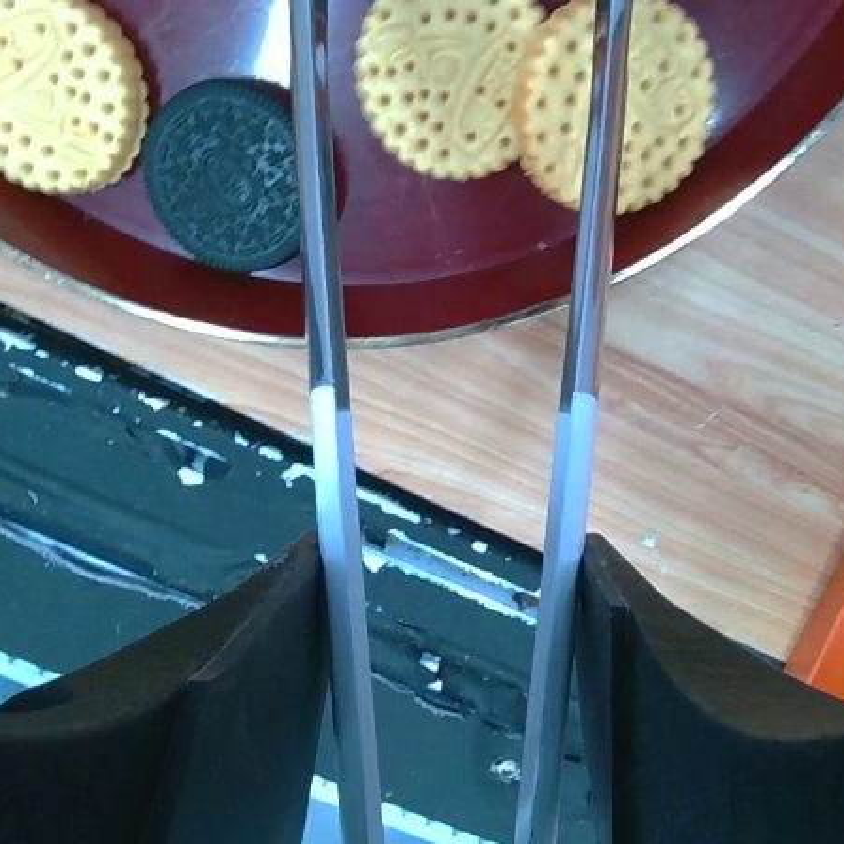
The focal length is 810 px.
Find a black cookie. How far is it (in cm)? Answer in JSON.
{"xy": [221, 136], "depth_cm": 19.5}
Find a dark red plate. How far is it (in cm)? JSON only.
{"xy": [458, 245], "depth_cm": 21.4}
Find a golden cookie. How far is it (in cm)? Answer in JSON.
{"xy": [44, 76], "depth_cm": 19.3}
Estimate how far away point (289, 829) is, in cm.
10.9
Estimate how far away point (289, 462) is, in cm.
25.0
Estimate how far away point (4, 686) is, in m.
0.29
